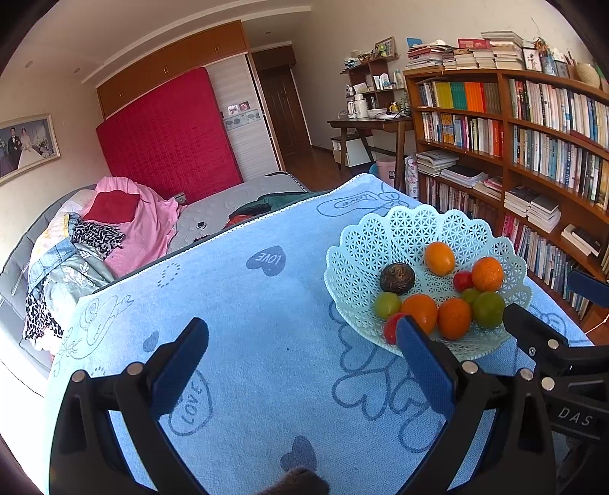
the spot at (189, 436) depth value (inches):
6.2
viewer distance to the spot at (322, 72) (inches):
114.8
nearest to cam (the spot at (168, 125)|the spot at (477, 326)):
spot at (477, 326)
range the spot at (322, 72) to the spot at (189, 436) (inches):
162.0
